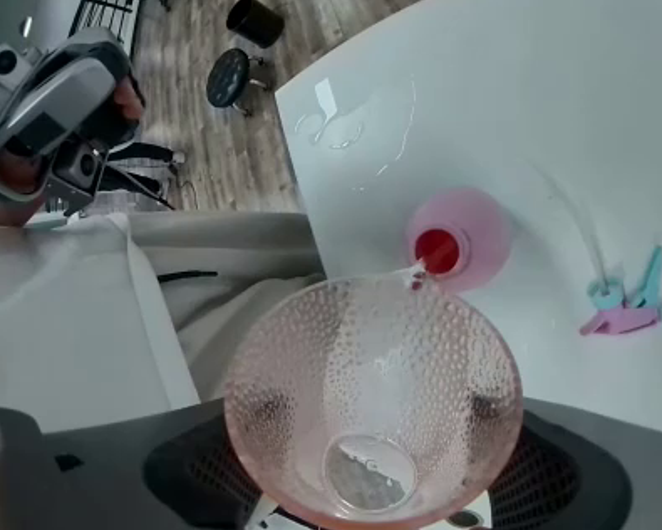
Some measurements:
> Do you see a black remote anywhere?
no
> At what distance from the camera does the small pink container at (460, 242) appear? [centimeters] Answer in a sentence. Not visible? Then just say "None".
The small pink container at (460, 242) is at a depth of 10.0cm.
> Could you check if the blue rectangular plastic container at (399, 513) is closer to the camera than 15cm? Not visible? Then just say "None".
None
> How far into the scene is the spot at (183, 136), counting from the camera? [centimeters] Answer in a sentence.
The spot at (183, 136) has a depth from the camera of 194.8cm.
